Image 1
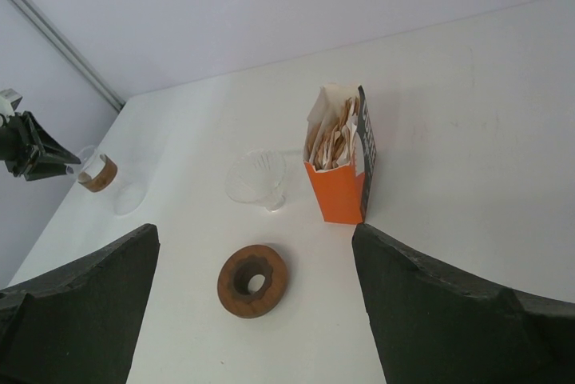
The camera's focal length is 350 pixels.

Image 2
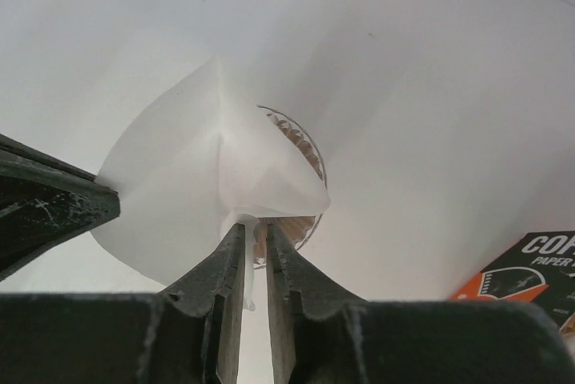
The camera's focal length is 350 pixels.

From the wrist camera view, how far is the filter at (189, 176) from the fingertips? 37 millimetres, roughly.
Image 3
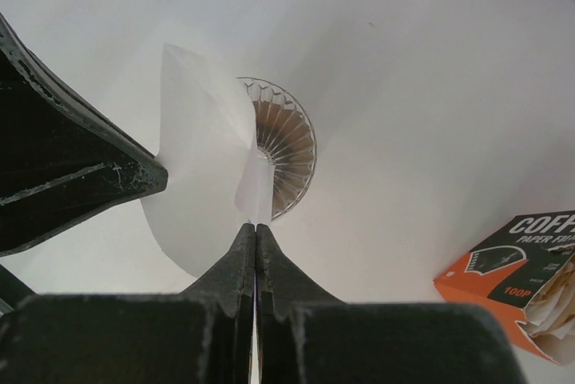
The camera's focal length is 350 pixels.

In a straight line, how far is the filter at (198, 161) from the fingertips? approx 46 millimetres
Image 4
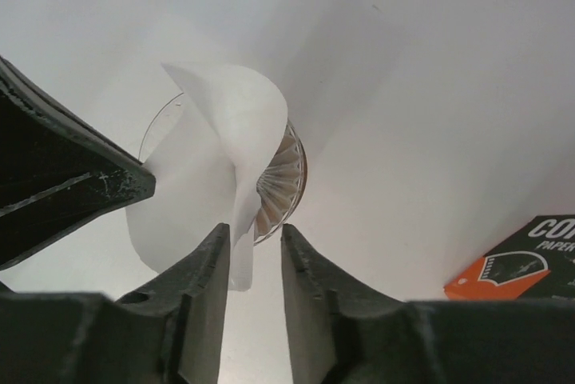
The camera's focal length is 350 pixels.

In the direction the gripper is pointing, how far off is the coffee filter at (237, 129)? 54 millimetres.
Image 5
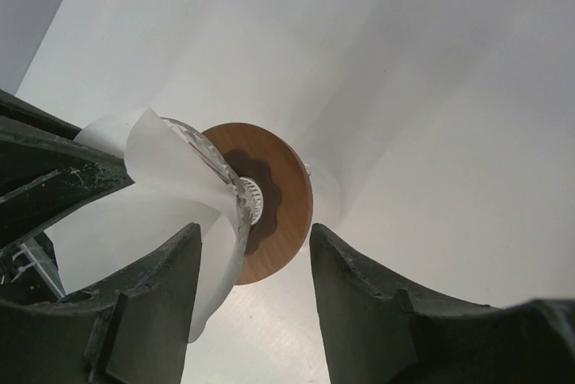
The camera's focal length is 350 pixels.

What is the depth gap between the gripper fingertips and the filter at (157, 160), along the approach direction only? 14 millimetres forward.
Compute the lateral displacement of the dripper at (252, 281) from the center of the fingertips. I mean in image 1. It's 7 millimetres left.
